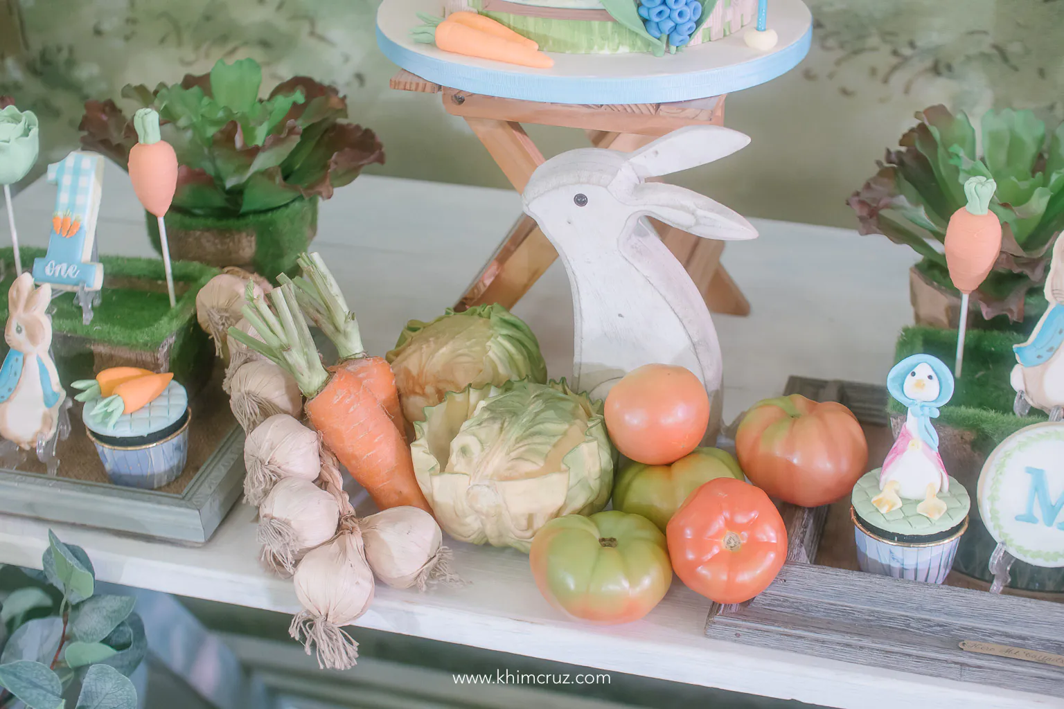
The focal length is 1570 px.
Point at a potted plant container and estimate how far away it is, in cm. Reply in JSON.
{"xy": [242, 162], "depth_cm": 117.1}
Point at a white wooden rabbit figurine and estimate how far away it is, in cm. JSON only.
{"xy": [634, 257], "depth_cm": 103.0}
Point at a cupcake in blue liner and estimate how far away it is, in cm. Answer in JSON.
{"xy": [912, 486], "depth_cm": 93.5}
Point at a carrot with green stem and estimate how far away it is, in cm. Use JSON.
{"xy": [335, 401], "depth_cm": 99.8}
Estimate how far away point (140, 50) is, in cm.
154.8
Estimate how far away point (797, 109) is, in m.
1.41
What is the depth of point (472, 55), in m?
1.02
